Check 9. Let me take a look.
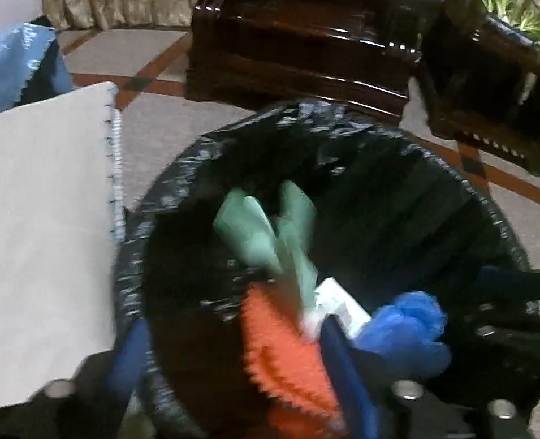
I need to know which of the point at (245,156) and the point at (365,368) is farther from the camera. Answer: point at (245,156)
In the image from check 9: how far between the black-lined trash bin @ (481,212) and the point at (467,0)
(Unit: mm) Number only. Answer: 1395
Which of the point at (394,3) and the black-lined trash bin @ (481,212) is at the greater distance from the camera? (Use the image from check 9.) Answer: point at (394,3)
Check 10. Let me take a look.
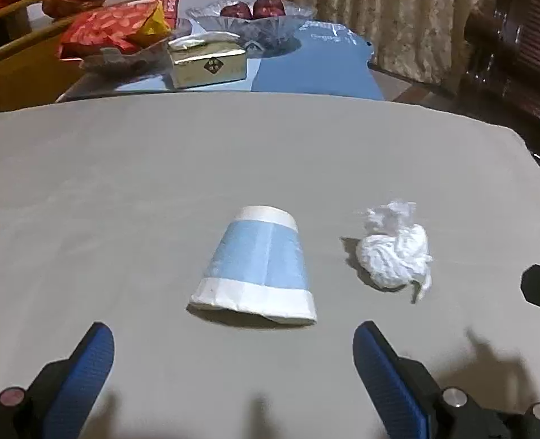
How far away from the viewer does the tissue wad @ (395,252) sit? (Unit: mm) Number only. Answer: 249
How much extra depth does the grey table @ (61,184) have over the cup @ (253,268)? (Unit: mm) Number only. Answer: 117
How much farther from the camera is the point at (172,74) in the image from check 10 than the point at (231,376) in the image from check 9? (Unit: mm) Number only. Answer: 270
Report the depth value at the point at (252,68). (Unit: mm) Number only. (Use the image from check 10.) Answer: 584
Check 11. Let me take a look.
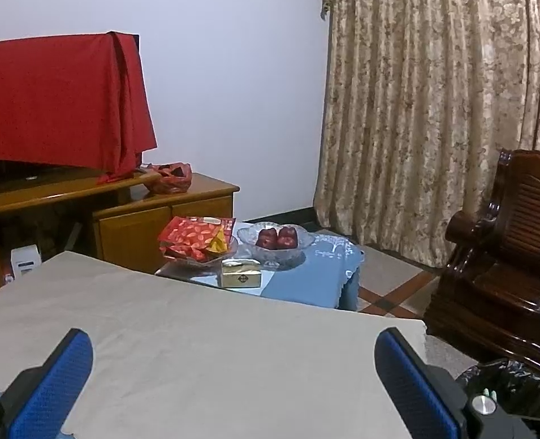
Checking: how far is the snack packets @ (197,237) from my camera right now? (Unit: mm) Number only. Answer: 1134
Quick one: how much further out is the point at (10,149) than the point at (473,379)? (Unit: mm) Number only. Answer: 565
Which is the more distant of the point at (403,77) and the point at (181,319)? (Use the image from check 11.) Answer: point at (403,77)
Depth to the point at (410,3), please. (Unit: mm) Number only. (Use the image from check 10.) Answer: 1715
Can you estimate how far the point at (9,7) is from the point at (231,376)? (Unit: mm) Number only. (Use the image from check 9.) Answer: 2564
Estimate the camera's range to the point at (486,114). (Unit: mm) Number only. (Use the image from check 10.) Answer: 1125
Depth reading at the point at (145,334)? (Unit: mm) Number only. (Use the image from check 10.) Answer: 222
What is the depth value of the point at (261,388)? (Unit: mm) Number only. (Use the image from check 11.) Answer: 644
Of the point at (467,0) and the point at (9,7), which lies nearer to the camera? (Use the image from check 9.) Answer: point at (467,0)
